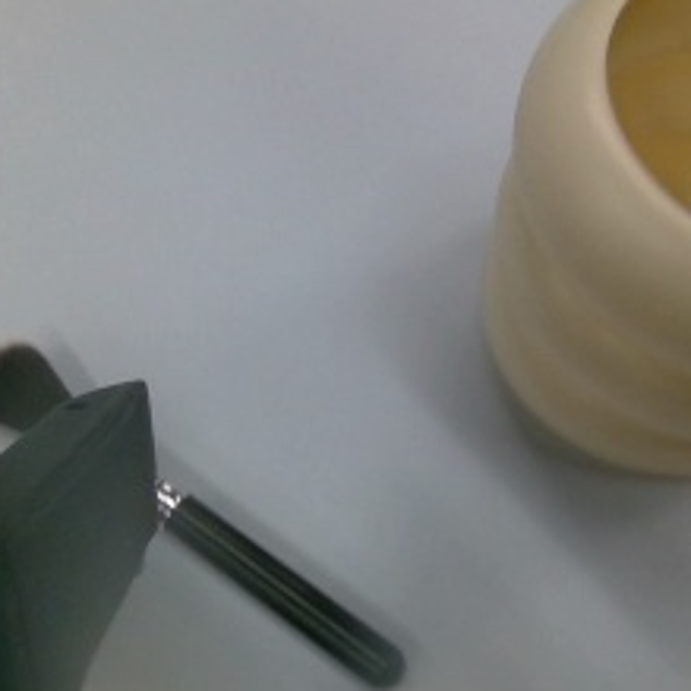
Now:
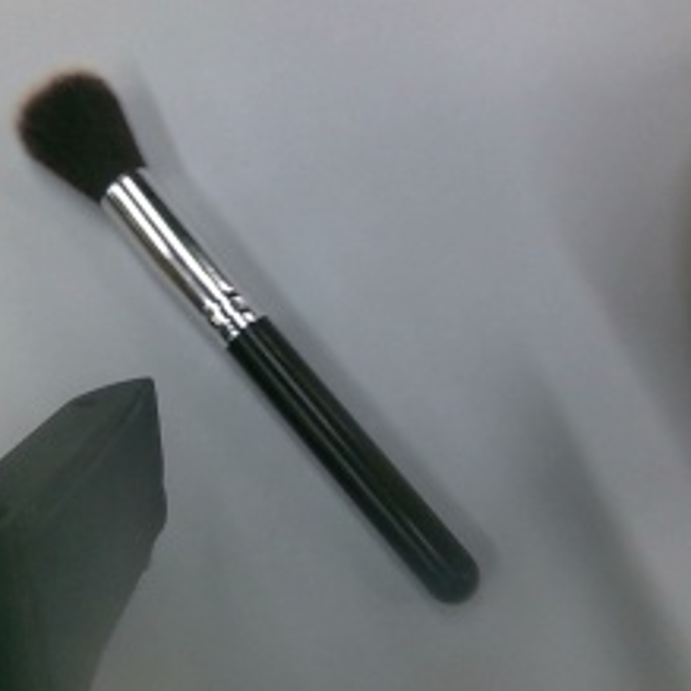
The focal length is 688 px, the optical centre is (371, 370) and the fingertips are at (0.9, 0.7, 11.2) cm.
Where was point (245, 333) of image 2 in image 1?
[176, 511]
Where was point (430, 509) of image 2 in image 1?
[352, 613]
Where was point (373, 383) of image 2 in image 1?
[287, 526]
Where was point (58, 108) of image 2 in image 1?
out of view
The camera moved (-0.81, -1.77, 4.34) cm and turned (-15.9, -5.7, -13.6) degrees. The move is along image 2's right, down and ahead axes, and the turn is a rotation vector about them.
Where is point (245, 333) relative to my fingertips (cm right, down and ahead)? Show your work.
Same point in image 1: (176, 511)
Lens distortion: small
Corrected for the turn = (176, 511) rotated by (15.9, 5.7, 13.6) degrees = (245, 279)
Disparity in y = 279 − 333 = -54 px
Pixels from centre = 279 − 370 = -91 px
Depth = (focal length × move down − pixels from centre × move ahead) / disparity = (688 × (-1.77) − (-91) × 4.34) / (-54) = (-1217.76 − (-394.94)) / (-54) = -822.82 / (-54) = 15.2 cm
Right of the camera = (x − centre x) × depth / focal length = (245 − 371) × 15.2 / 688 = -2.8 cm
Down from the camera = (y − centre y) × depth / focal length = (333 − 370) × 15.2 / 688 = -0.8 cm
From the fingertips = (right, down, depth) − fingertips = (-2.8, -0.8, 15.2) − (0.9, 0.7, 11.2) = (-3.7, -1.5, 4.0) cm
Is that point where the fingertips would close? no
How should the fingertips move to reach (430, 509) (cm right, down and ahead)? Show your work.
Same point in image 1: (352, 613)
Lens distortion: small
Corrected for the turn = (352, 613) rotated by (15.9, 5.7, 13.6) degrees = (388, 412)
Disparity in y = 412 − 509 = -97 px
Pixels from centre = 412 − 370 = 42 px
Depth = (focal length × move down − pixels from centre × move ahead) / disparity = (688 × (-1.77) − 42 × 4.34) / (-97) = (-1217.76 − 182.28) / (-97) = -1400.04 / (-97) = 14.4 cm
Right of the camera = (x − centre x) × depth / focal length = (430 − 371) × 14.4 / 688 = 1.2 cm
Down from the camera = (y − centre y) × depth / focal length = (509 − 370) × 14.4 / 688 = 2.9 cm
From the fingertips = (right, down, depth) − fingertips = (1.2, 2.9, 14.4) − (0.9, 0.7, 11.2) = (0.3, 2.2, 3.2) cm
Is that point where the fingertips would close? no
